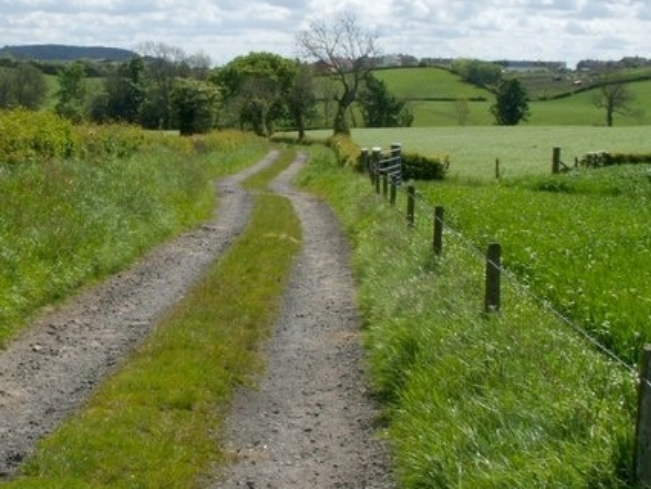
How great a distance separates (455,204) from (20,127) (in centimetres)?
1090

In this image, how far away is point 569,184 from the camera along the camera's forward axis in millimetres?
38381

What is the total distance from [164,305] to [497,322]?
615 cm

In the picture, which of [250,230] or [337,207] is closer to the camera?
[250,230]

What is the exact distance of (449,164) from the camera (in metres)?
49.2

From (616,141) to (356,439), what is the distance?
66107 millimetres

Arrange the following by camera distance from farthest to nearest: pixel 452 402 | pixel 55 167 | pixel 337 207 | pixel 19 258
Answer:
pixel 337 207 → pixel 55 167 → pixel 19 258 → pixel 452 402

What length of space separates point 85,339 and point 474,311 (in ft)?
15.3

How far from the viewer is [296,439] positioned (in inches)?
360

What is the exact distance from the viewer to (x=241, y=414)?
967 centimetres

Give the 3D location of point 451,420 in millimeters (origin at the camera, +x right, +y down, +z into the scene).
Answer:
(937, 1314, 7881)

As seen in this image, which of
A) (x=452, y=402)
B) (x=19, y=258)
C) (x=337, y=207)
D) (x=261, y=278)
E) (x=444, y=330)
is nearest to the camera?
(x=452, y=402)

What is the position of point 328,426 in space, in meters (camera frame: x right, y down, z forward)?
(0.03, 1.65, 9.54)

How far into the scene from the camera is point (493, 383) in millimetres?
8388

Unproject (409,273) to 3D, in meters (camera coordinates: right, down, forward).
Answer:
(1.16, 0.40, 14.57)

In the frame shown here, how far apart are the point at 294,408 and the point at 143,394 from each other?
1.45m

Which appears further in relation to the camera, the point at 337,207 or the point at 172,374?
the point at 337,207

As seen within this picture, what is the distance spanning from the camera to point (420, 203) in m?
23.7

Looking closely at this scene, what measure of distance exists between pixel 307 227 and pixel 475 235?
7029 mm

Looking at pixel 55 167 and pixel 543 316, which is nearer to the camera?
pixel 543 316

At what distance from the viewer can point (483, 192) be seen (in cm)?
3324

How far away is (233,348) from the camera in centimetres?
1185

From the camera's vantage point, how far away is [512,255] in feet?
54.3
